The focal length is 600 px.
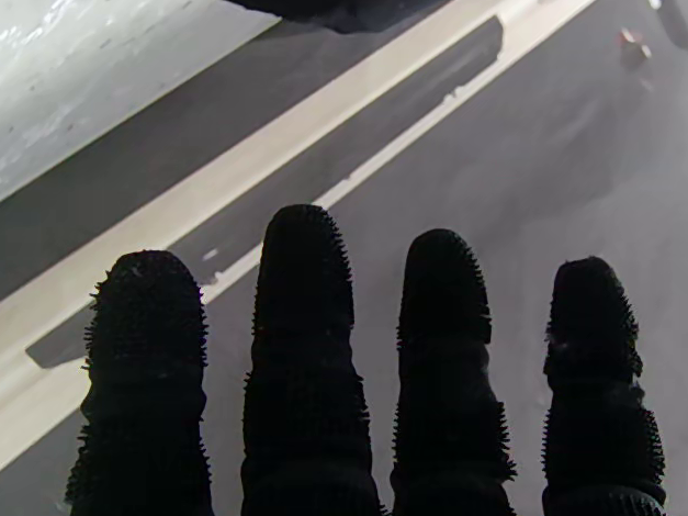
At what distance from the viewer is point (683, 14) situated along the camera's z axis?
0.80 m

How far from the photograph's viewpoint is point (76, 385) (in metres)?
0.53

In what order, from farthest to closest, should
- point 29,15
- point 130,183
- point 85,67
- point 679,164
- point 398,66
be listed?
point 679,164 → point 398,66 → point 130,183 → point 85,67 → point 29,15

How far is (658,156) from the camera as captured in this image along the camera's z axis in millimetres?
767

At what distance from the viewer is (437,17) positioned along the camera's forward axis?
0.66 meters

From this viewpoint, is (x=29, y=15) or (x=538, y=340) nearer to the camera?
(x=29, y=15)

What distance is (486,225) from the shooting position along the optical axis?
673 mm

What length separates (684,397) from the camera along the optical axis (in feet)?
2.48

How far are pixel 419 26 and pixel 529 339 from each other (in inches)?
14.90

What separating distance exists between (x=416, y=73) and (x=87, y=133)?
12.90 inches

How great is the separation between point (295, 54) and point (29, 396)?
0.38 meters

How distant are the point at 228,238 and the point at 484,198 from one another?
11.21 inches

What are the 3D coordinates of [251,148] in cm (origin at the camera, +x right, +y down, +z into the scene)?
(-8.4, -10.4, 59.2)

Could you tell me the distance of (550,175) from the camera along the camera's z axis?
0.71m

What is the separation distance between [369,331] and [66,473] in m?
0.28

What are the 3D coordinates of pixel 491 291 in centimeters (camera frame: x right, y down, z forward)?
(16.9, 3.8, 66.8)

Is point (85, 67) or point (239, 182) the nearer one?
point (85, 67)

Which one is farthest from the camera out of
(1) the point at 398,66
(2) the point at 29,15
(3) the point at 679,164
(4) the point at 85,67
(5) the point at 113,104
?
(3) the point at 679,164

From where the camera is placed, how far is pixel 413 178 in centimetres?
64.6

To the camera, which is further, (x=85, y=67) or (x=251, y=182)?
(x=251, y=182)

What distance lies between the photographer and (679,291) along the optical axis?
2.513 ft

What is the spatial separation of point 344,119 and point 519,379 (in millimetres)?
352

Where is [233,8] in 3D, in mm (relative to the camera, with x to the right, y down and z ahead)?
(-85, -198, 492)
